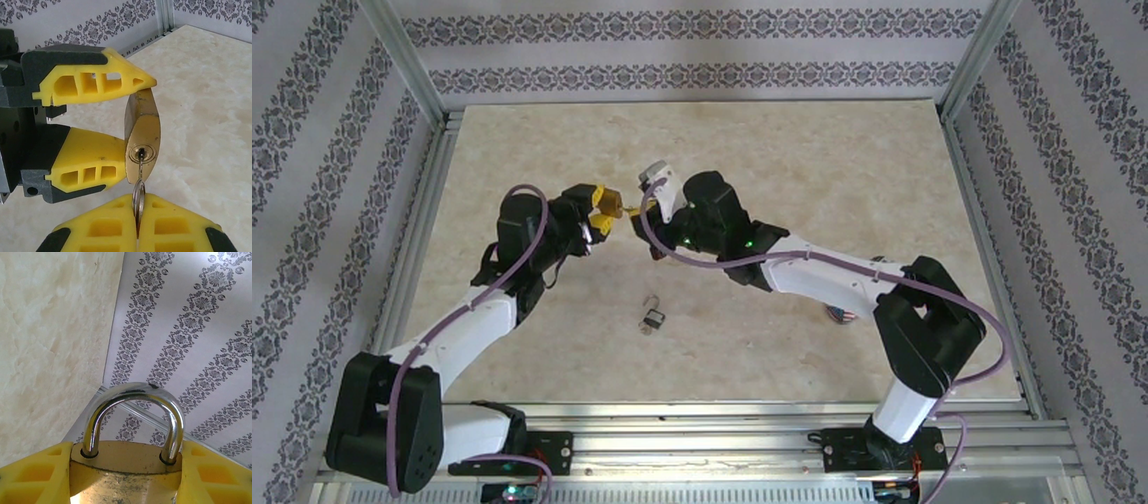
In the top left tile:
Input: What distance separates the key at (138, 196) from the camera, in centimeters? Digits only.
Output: 8.2
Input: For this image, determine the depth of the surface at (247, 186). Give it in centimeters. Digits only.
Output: 27.1
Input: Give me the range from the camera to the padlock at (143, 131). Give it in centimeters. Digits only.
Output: 10.1
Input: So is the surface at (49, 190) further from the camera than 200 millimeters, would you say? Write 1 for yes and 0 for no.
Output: 0
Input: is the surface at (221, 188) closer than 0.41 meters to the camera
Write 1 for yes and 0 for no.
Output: 1
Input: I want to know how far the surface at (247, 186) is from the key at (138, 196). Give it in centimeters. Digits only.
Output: 25.3
